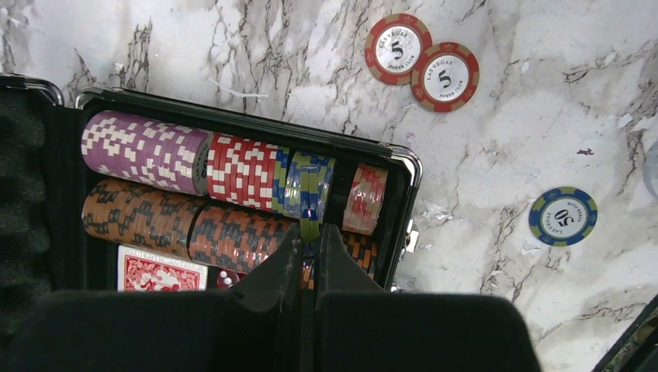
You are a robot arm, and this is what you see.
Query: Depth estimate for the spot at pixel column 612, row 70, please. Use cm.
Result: 19.1 cm
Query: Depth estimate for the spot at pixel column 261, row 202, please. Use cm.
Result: 18.8 cm
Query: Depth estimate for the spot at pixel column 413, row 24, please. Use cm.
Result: 19.5 cm
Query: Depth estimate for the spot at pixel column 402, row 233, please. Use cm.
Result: 19.2 cm
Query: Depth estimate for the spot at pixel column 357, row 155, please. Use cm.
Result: 19.0 cm
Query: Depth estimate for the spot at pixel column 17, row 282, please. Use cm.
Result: 20.5 cm
